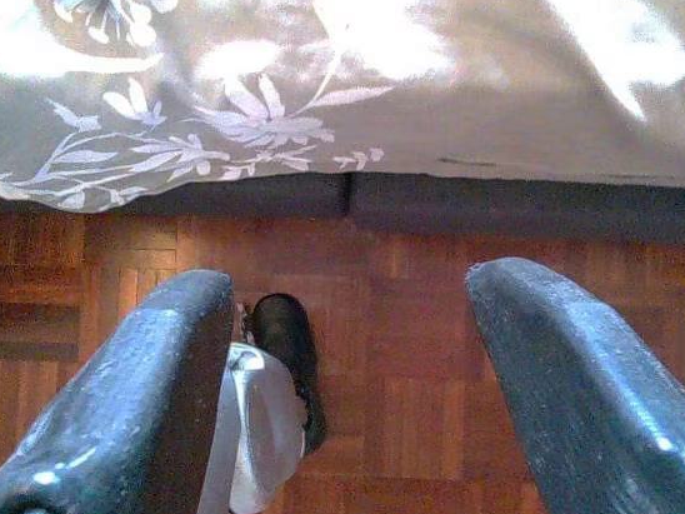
Q1. Depth to the surface at (455,347), please. Reply in plain English.
A1. 69.3 centimeters or so.

Q2. Estimate how far from the lens the surface at (464,78) is. Reply in plain English.
A2. Roughly 27.2 centimeters.

Q3. In terms of depth, which comes first from the camera: the surface at (408,414) or the surface at (61,130)? Reply in plain English.
A3. The surface at (61,130) is nearer the lens.

Q4. Compute the norm of the vector from the surface at (33,279) to the surface at (464,78). Reply in plain English.
A4. Around 69.2 centimeters.

Q5. Can you tell me whether the surface at (225,292) or the surface at (33,279) is closer to the camera? Reply in plain English.
A5. I'd say the surface at (225,292).

